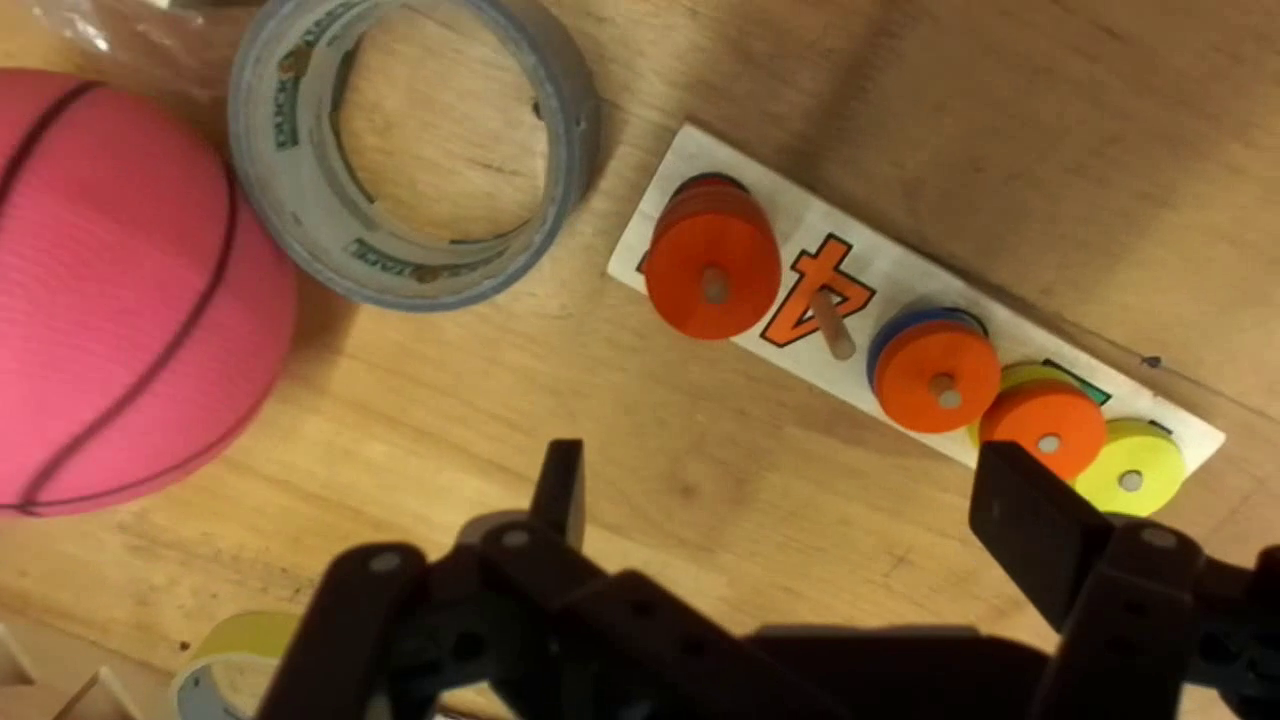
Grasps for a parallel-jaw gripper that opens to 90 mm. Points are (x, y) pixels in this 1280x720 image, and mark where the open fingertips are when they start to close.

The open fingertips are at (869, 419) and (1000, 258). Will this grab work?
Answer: Yes

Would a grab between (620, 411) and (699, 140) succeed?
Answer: No

